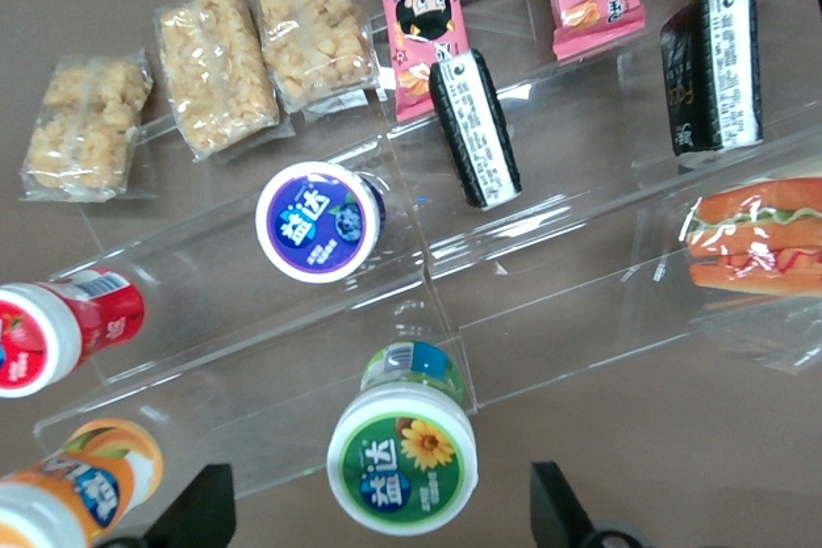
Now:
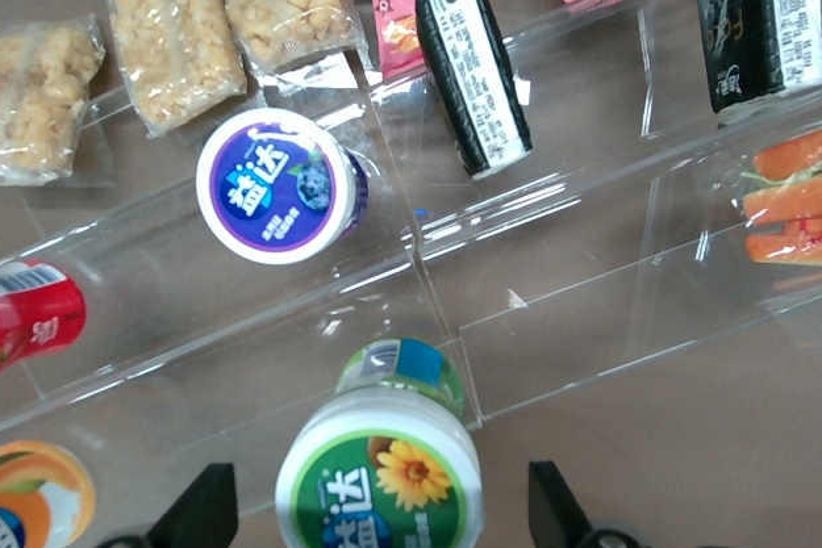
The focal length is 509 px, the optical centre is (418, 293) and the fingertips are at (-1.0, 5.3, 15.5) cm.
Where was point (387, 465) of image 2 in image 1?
[409, 437]
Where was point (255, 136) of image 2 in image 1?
[303, 183]
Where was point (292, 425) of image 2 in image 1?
[324, 404]
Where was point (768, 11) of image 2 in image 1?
[710, 87]
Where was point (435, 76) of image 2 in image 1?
[444, 130]
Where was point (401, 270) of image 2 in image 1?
[414, 286]
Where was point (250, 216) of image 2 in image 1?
[298, 245]
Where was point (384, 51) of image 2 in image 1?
[400, 94]
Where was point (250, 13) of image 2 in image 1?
[284, 57]
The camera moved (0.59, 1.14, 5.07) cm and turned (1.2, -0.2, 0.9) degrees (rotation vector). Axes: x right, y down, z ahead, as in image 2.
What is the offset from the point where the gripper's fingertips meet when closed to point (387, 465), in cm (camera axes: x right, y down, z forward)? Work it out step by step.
In image 1: (409, 437)
Lens distortion: small
Corrected for the turn = (409, 437) rotated by (-1.2, 0.2, -0.9) degrees = (413, 449)
Parallax in x = 413 - 387 = 26 px
Pixels from centre = 413 - 418 = -5 px
Depth = (focal length * move right - pixels from centre * move ahead) / parallax = (509 * 0.59 - (-5) * 5.07) / 26 = (300.31 - (-25.35)) / 26 = 325.66 / 26 = 12.5 cm
Right of the camera = (x - centre x) * depth / focal length = (387 - 418) * 12.5 / 509 = -0.8 cm
Down from the camera = (y - centre y) * depth / focal length = (465 - 293) * 12.5 / 509 = 4.2 cm
Offset = (right, down, depth) - fingertips = (-0.8, 4.2, 12.5) - (-1.0, 5.3, 15.5) = (0.2, -1.1, -3.0) cm
Would closing now pinch that exact spot? maybe
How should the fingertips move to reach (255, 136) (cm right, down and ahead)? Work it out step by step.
In image 1: (303, 183)
Lens distortion: small
Corrected for the turn = (303, 183) rotated by (-1.2, 0.2, -0.9) degrees = (304, 196)
Parallax in y = 196 - 136 = 60 px
Pixels from centre = 196 - 293 = -97 px
Depth = (focal length * move down - pixels from centre * move ahead) / parallax = (509 * 1.14 - (-97) * 5.07) / 60 = (580.26 - (-491.79)) / 60 = 1072.05 / 60 = 17.9 cm
Right of the camera = (x - centre x) * depth / focal length = (255 - 418) * 17.9 / 509 = -5.7 cm
Down from the camera = (y - centre y) * depth / focal length = (136 - 293) * 17.9 / 509 = -5.5 cm
Offset = (right, down, depth) - fingertips = (-5.7, -5.5, 17.9) - (-1.0, 5.3, 15.5) = (-4.7, -10.8, 2.4) cm
Would closing now pinch that exact spot? no
